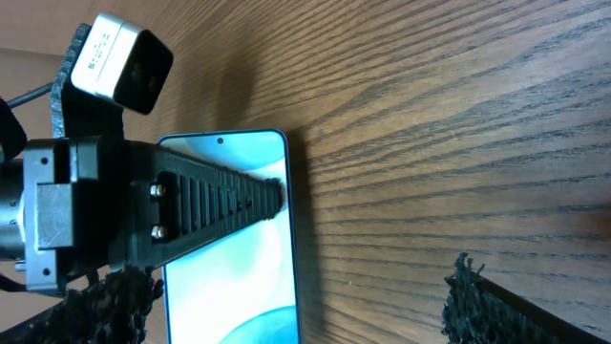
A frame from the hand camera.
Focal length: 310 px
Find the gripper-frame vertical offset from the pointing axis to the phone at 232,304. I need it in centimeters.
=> It's 7.2cm down in the gripper's frame.
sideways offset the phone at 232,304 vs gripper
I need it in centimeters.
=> Close to 4.0cm to the left.
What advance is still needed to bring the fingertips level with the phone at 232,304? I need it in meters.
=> Estimated 0.057m.
